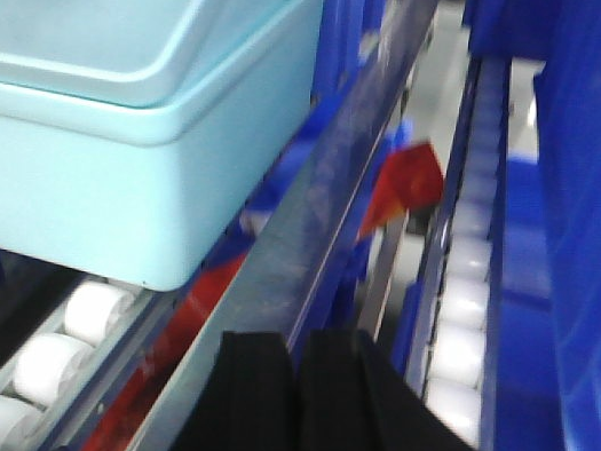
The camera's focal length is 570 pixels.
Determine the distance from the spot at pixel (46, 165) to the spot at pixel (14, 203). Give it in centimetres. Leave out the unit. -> 3.7
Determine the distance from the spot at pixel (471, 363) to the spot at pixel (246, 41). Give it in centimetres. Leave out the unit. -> 18.7
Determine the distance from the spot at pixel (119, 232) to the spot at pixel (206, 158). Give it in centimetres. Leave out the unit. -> 5.1
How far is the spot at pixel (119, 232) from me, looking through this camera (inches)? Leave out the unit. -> 10.0
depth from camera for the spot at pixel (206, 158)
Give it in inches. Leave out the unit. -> 10.1
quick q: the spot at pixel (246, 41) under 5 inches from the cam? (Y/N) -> N
